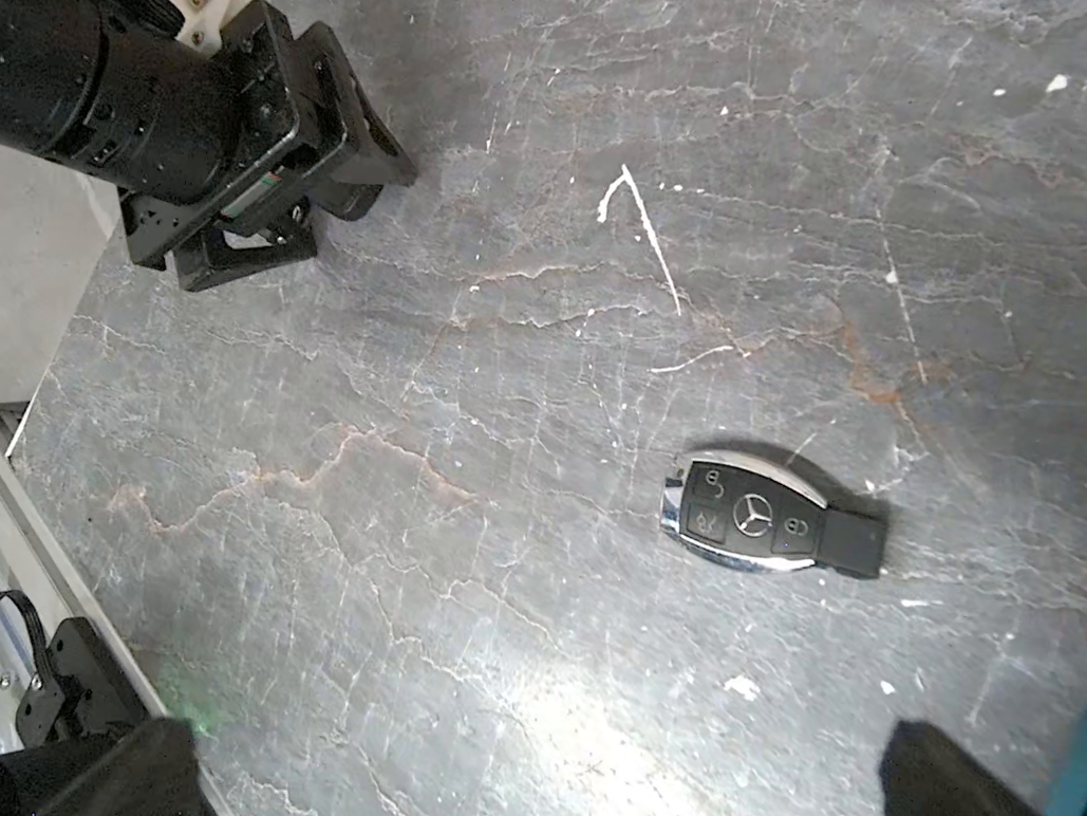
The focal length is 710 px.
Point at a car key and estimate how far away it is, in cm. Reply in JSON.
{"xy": [746, 514], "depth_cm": 24.0}
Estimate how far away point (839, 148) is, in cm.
26.7
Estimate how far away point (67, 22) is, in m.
0.220
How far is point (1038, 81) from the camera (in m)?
0.240
